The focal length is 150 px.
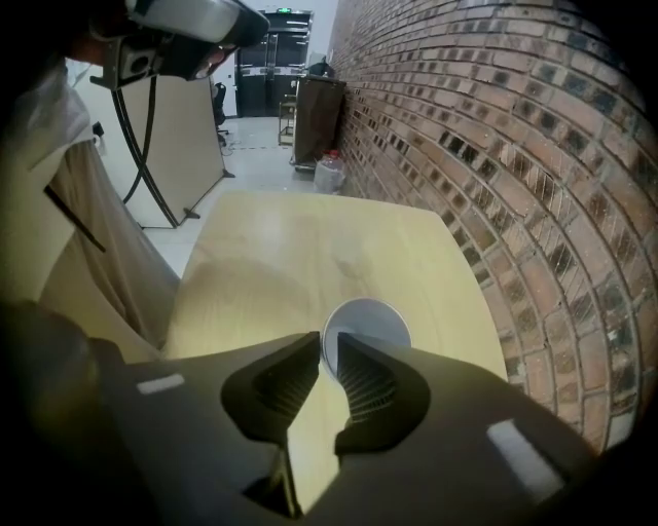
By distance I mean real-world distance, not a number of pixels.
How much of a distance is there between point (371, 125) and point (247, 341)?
3.866 feet

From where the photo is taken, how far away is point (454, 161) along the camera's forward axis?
33.6cm

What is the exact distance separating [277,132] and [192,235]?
270.9cm

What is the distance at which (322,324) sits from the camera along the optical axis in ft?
0.653

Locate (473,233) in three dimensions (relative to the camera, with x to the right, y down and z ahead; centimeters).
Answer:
(37.4, -6.2, 31.5)

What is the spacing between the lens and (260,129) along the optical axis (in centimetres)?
249.0

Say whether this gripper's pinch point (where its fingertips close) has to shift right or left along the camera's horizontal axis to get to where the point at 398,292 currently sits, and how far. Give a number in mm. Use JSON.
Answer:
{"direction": "right", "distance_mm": 124}

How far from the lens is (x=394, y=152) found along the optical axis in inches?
24.33

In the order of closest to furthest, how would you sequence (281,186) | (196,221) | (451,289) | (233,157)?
(451,289), (196,221), (281,186), (233,157)

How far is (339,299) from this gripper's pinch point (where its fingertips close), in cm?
12.0

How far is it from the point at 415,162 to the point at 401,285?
52.1 cm

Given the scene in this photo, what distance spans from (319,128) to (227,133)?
8.535ft

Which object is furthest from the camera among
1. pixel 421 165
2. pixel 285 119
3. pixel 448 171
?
pixel 285 119

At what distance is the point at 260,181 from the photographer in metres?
1.508

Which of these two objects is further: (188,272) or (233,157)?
(233,157)

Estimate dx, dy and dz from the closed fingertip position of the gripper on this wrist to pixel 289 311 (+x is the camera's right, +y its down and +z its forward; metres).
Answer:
(-0.048, 0.021, 0.094)

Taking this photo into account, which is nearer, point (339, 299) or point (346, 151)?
point (339, 299)

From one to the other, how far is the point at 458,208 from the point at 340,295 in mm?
419

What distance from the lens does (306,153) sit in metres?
1.448

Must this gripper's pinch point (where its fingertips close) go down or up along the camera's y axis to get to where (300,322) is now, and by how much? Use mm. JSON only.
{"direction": "down", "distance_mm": 33}

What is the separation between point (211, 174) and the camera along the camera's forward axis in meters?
1.272

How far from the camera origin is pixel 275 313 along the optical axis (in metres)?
0.195

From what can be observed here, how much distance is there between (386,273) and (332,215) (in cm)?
16.2

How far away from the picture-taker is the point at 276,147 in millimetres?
2057

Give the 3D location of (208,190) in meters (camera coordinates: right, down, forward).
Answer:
(-1.265, -0.699, 1.297)

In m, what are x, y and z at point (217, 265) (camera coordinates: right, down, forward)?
(-0.178, 0.013, 0.215)

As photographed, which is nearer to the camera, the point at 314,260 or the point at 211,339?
the point at 211,339
